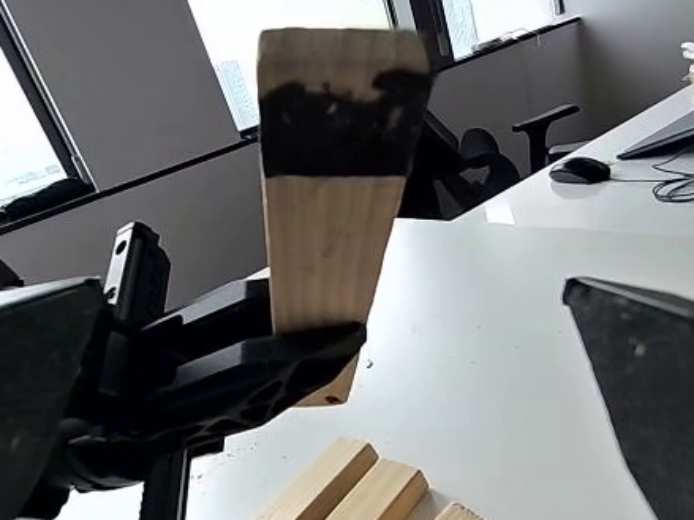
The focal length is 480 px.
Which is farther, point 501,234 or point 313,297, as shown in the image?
point 501,234

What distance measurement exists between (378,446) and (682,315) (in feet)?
1.197

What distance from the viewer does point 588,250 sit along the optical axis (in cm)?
58.2

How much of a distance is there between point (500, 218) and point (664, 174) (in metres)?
0.244

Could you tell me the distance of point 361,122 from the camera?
7.8cm

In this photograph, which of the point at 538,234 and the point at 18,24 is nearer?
the point at 538,234

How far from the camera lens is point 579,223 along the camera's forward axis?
66.2cm

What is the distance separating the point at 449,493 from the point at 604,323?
0.984 feet

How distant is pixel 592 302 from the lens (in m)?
0.079

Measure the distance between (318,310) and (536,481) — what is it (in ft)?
0.906

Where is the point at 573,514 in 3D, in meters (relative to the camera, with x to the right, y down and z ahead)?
(0.138, 0.155, 0.290)

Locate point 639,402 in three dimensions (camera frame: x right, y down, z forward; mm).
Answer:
(41, 20, 67)

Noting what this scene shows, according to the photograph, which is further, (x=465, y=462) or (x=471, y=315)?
(x=471, y=315)

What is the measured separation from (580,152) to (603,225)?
0.384 meters

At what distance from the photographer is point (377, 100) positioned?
0.248ft

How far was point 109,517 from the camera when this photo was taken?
0.417m

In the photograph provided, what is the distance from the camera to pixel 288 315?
0.120 meters

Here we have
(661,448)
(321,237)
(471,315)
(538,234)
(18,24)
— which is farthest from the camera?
(18,24)

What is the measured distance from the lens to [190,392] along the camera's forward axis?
0.434ft

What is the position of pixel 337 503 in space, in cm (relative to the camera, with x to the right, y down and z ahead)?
(-0.7, 17.7, 34.7)

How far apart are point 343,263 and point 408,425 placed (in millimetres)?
333

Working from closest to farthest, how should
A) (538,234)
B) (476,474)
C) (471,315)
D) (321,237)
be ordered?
(321,237)
(476,474)
(471,315)
(538,234)

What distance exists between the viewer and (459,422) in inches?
15.34
